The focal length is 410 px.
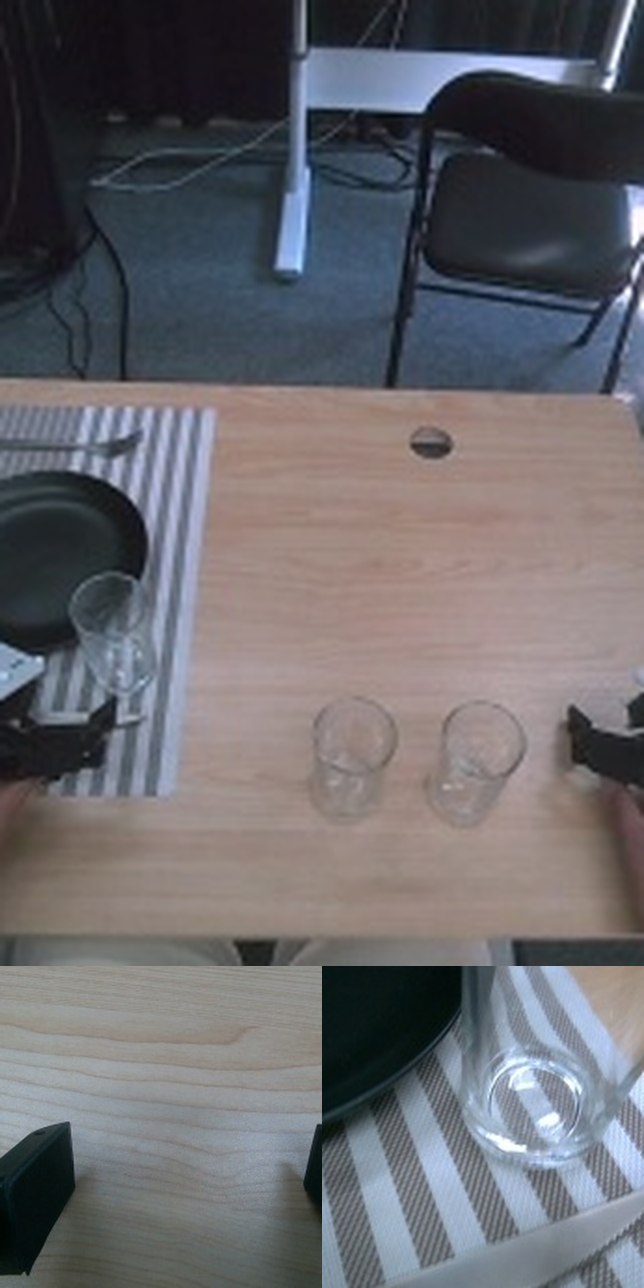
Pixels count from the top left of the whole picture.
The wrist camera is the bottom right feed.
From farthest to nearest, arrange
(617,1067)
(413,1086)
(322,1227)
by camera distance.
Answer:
(413,1086), (322,1227), (617,1067)

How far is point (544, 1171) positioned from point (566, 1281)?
3.8 cm

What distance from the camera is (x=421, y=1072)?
167mm

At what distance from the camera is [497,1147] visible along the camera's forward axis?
143mm

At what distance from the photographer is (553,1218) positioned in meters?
0.137

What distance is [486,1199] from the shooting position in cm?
13.9

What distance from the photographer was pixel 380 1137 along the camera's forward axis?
0.149 metres

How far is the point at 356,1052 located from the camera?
0.158 meters

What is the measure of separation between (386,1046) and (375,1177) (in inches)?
2.04

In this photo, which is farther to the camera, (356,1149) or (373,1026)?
(373,1026)

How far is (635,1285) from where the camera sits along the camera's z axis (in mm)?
127

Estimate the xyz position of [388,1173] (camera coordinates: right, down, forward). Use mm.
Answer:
(-34, 16, 141)

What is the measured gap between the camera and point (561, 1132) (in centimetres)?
13.1

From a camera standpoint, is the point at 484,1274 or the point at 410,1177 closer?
the point at 484,1274

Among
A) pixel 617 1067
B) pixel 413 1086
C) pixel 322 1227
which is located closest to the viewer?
pixel 617 1067

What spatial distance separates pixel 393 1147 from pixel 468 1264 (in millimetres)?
51

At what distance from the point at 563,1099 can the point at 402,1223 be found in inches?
2.55

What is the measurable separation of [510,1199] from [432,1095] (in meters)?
0.053

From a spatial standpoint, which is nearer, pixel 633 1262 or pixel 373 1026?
pixel 633 1262

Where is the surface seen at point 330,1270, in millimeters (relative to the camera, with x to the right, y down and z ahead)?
(-47, 44, 122)

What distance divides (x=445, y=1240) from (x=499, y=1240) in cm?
1.7

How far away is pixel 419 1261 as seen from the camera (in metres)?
0.125

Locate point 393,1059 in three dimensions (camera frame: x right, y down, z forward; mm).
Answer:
(-32, -24, 144)
